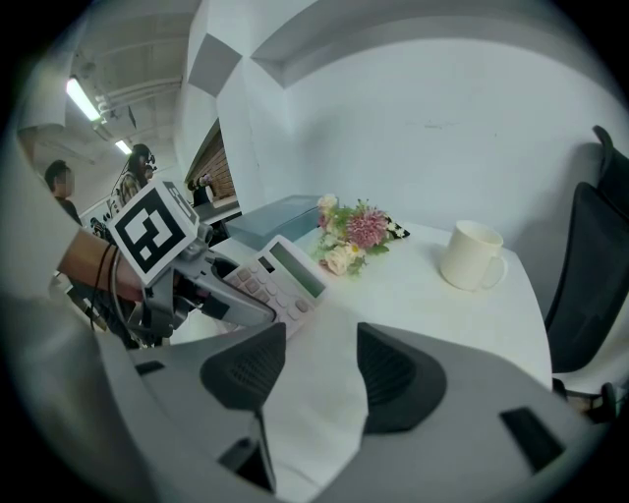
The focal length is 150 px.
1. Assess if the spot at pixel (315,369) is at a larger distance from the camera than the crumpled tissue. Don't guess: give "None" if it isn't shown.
None
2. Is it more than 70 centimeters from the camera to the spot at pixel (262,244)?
nope
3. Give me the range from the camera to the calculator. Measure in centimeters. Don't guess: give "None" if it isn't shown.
about 20.0 centimeters
